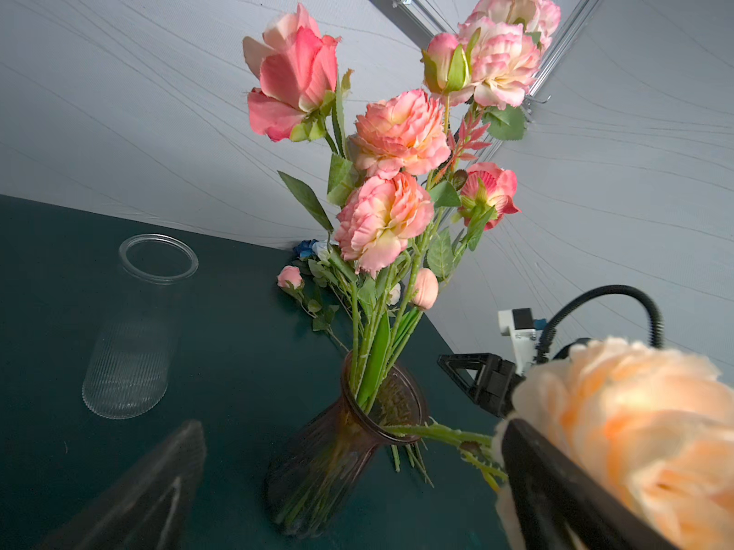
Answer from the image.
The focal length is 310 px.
Question: For this image, is the camera closer to the dark ribbed vase at (335,457) or not, when compared with pixel (73,204)? Return a boolean.
Answer: True

Question: What's the additional depth of pixel (465,335) compared with pixel (132,361)? (in centimeters)
Answer: 61.7 centimeters

Question: i need the depth for pixel (280,62)
(in centimeters)
Answer: 18.3 centimeters

Question: Where along the depth axis is pixel (222,97), counting from the camera? (in centimeters)
Answer: 50.9 centimeters

Question: So how much further back is pixel (163,218) than pixel (357,391), then? (in centimeters)
Answer: 29.4 centimeters

